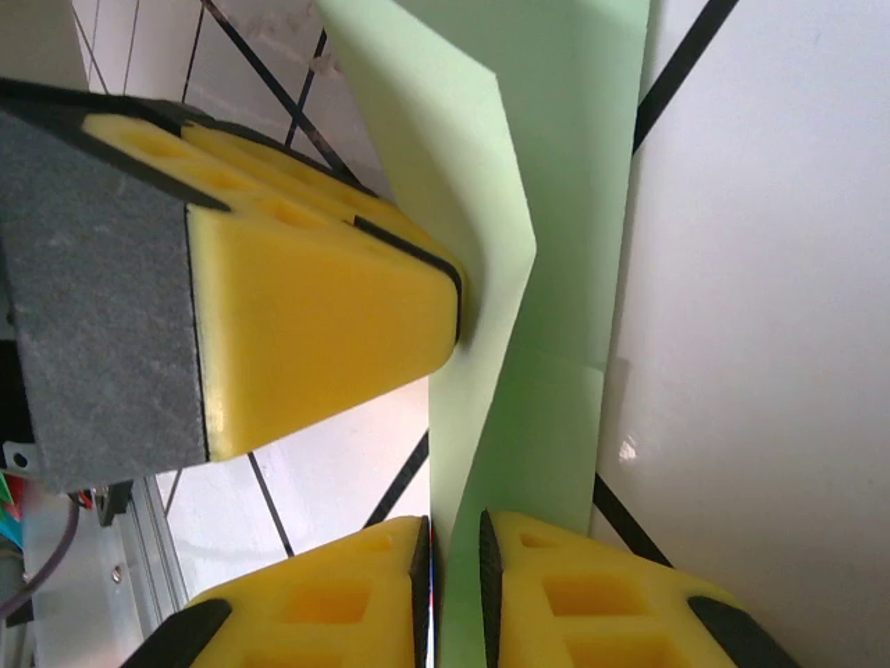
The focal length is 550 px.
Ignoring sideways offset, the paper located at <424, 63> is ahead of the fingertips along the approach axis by 2.3 cm.
